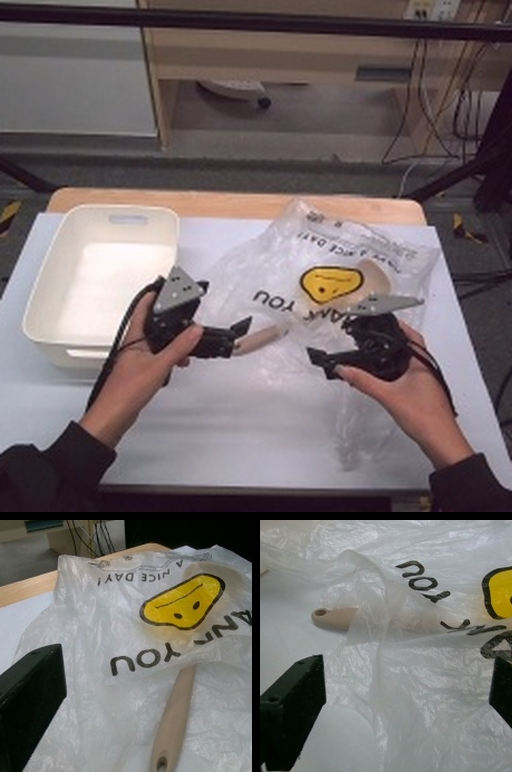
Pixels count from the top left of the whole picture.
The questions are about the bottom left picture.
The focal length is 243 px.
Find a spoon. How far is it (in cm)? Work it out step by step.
Pixel: (175, 715)
Edges: (162, 716), (186, 722)
Apparent size = √((186 - 162)² + (722 - 716)²) = 25 px
True size ≈ 2.3 cm
Distance = focal length × true size / apparent size = 243 × 2.3 / 25 = 22.4 cm
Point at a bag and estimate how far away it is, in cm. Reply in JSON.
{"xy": [143, 634], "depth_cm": 29.4}
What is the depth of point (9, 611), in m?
0.327
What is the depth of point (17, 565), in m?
1.712
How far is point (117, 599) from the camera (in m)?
0.344
